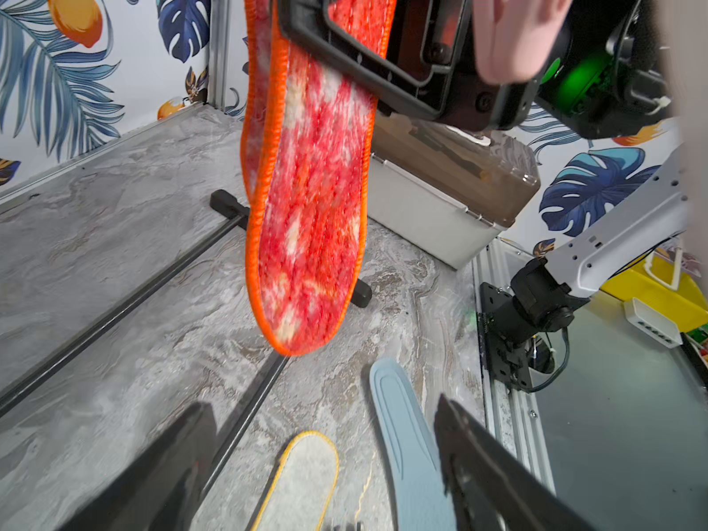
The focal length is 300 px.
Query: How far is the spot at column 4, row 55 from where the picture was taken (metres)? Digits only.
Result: 0.30
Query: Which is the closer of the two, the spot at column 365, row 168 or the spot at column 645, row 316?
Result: spot at column 365, row 168
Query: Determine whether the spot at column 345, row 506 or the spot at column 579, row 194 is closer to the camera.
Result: spot at column 345, row 506
